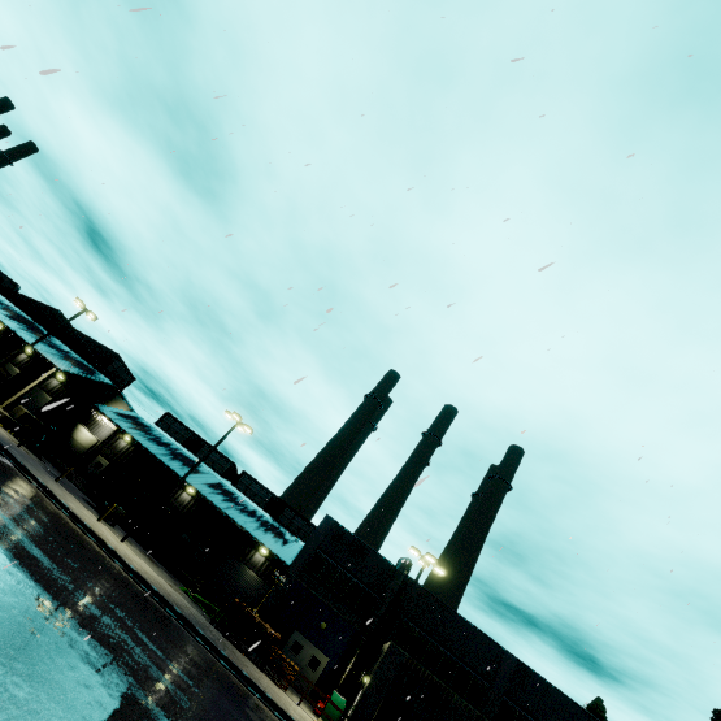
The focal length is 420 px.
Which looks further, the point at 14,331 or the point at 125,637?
the point at 14,331

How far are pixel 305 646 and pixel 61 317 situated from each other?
40.3 meters

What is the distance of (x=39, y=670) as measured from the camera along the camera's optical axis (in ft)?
22.3

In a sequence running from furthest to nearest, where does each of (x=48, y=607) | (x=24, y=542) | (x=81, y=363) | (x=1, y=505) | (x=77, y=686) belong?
(x=81, y=363) > (x=1, y=505) > (x=24, y=542) > (x=48, y=607) > (x=77, y=686)

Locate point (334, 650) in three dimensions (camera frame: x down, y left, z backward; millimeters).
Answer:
(20246, 1833, -28985)

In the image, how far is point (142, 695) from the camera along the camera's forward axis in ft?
29.4

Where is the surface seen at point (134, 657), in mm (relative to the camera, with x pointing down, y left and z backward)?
(7593, 5764, -10590)

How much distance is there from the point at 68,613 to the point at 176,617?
10.6 m

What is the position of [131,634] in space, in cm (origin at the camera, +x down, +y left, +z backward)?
(799, 666, -1209)

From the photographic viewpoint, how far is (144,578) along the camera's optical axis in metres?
19.7

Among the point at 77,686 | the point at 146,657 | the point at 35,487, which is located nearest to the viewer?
the point at 77,686

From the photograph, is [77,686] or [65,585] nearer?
[77,686]

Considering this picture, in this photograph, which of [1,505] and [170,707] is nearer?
[170,707]

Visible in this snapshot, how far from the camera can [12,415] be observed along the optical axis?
32428 millimetres

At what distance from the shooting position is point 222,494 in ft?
126

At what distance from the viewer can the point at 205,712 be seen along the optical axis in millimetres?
11073

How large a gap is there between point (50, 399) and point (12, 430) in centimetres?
723

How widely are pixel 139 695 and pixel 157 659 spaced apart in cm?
355

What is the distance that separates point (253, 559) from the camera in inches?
1509

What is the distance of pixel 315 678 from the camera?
28.1 meters

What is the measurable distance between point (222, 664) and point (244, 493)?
91.0ft

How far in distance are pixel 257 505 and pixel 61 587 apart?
112 feet

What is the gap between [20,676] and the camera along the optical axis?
628 centimetres
